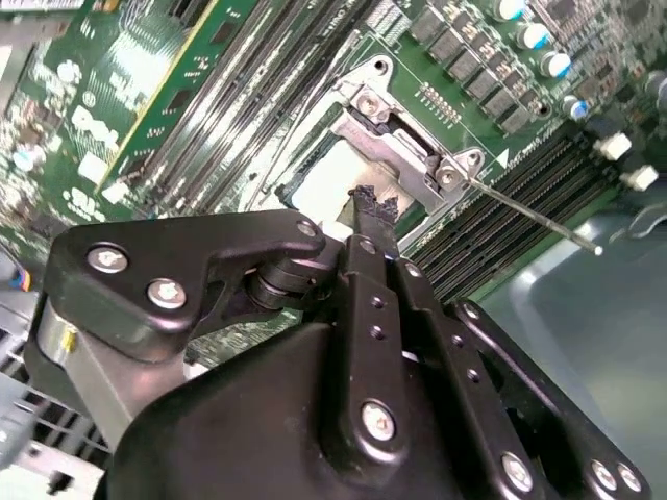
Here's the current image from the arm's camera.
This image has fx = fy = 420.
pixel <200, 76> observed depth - 15.4 cm
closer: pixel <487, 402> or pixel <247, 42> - pixel <487, 402>
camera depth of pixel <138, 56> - 16.0 cm
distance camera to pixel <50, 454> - 17.5 cm
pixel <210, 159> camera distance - 17.9 cm
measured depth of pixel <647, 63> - 15.7 cm
